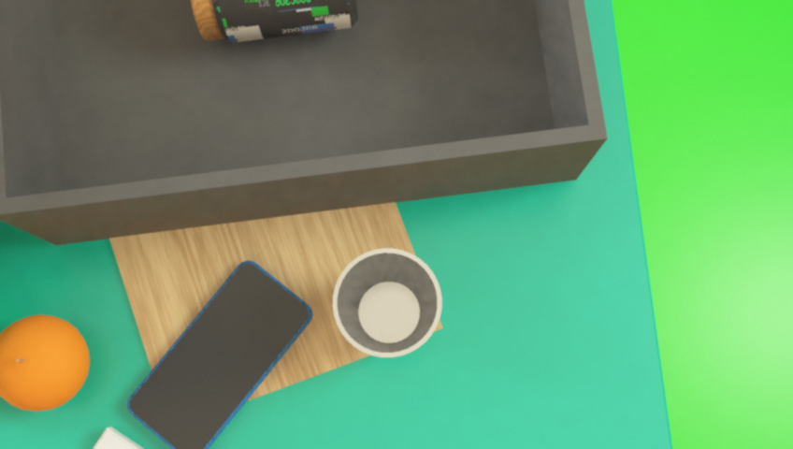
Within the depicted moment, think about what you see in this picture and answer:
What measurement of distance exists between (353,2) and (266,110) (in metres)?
0.113

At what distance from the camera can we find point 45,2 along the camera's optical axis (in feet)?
2.503

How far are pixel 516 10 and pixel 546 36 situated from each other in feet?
0.147

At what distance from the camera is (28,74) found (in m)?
0.704

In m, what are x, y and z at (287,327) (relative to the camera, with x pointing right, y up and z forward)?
(-0.080, -0.076, 0.725)

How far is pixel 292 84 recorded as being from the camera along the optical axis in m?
0.767

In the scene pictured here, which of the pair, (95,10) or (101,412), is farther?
(95,10)

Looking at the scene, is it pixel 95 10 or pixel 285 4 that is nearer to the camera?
pixel 285 4

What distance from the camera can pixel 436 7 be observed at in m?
0.777

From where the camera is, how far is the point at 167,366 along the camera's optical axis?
2.367 feet

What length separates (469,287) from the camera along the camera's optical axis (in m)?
0.740

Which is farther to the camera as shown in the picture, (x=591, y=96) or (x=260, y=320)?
(x=260, y=320)

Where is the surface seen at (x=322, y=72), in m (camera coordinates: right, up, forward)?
(-0.058, 0.119, 0.768)

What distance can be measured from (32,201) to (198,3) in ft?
0.602

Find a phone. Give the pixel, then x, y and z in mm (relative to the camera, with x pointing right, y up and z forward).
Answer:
(220, 359), at (-129, -99, 722)

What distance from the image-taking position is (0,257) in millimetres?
748

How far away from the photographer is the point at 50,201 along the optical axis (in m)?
0.632

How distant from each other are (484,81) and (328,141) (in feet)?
0.427
